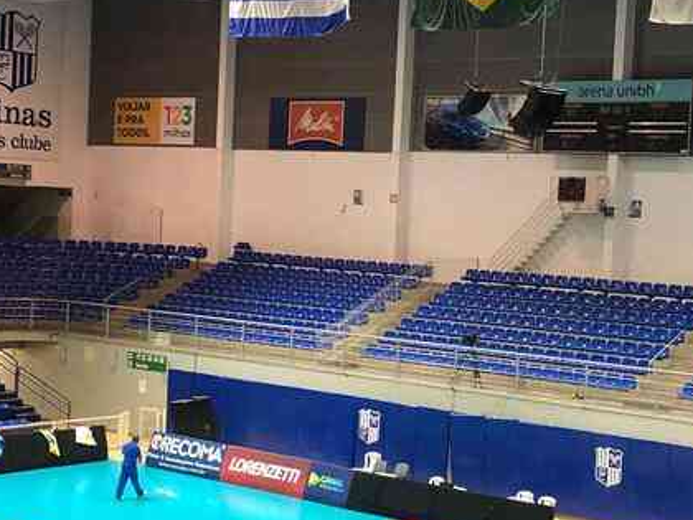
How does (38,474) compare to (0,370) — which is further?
(0,370)

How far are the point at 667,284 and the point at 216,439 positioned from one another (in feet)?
34.8

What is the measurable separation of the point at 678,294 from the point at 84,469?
1288cm

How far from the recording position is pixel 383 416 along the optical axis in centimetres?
2917

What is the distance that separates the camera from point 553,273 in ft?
107

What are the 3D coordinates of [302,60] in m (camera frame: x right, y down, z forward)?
(-1.16, -5.31, 37.69)

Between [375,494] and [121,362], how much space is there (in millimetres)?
10338

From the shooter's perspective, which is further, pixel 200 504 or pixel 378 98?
pixel 378 98

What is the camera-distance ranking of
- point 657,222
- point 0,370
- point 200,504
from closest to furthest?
point 200,504 < point 657,222 < point 0,370

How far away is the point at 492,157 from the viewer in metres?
33.9

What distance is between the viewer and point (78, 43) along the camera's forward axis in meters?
41.4

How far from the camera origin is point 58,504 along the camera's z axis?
2560cm

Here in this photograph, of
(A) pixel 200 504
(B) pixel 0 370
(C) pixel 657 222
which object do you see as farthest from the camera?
(B) pixel 0 370

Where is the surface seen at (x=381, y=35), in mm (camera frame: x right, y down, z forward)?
(902, -5701, 36026)

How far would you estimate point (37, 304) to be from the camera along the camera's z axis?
35.7 metres

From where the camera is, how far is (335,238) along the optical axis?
36.8 meters

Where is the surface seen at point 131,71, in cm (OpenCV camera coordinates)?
(-619, -541, 4079)

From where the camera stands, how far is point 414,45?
35.4m

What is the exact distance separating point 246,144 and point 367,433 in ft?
38.9

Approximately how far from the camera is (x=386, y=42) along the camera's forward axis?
35.9 m

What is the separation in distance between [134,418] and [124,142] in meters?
10.1

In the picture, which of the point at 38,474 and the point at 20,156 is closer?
the point at 38,474

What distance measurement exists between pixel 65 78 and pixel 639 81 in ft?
58.5
